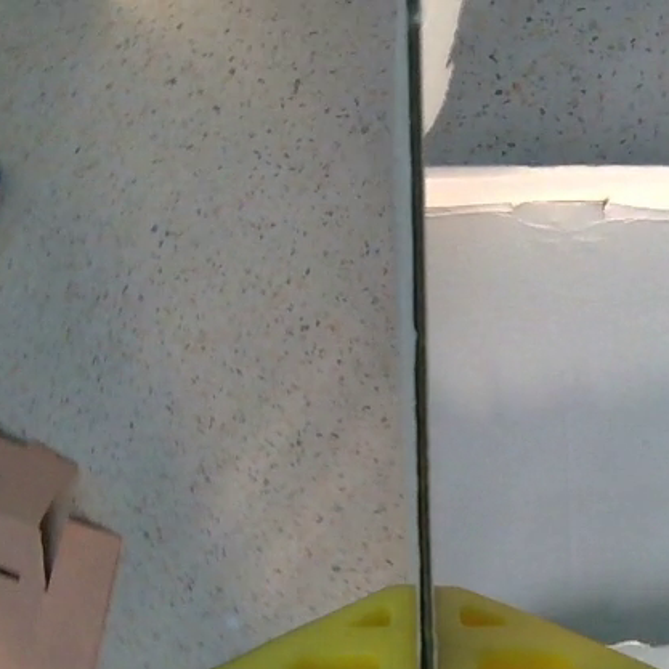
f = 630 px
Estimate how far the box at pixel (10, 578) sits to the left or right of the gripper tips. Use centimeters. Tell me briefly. Something like 24.5 cm to the left.
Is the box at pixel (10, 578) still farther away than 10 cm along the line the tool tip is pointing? yes
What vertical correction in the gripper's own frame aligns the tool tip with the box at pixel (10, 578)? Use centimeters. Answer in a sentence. Go 18.9 cm down.
